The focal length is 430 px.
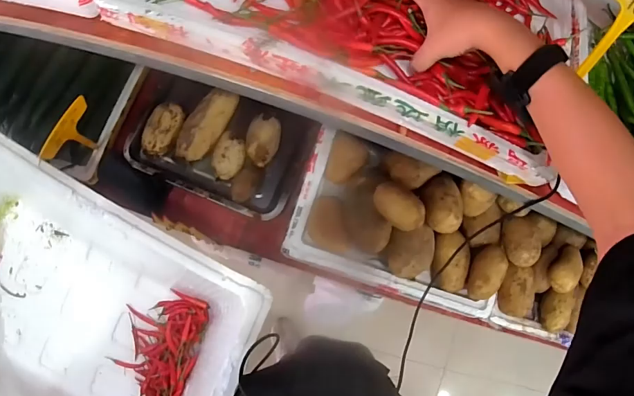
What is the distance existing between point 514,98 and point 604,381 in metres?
0.270

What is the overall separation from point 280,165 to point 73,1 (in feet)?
1.674

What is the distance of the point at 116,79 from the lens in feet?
2.556

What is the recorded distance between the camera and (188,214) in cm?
80.5

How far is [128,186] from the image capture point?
762 millimetres

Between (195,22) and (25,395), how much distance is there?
2.380 feet

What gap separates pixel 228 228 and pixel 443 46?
538 millimetres

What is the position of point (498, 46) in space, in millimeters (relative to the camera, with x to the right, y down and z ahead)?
(168, -145, 355)

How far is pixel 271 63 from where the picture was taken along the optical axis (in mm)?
432

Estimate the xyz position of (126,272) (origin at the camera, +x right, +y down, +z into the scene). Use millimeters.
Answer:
(-398, 149, 809)

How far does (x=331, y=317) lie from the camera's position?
1.070 meters

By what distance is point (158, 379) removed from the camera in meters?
0.721

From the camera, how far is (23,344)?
663 mm

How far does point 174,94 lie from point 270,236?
34.5 cm

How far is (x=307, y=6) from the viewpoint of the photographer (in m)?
0.447

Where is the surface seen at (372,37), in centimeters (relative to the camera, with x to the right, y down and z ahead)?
(5.9, -17.5, 43.4)

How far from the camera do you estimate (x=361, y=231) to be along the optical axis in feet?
2.480
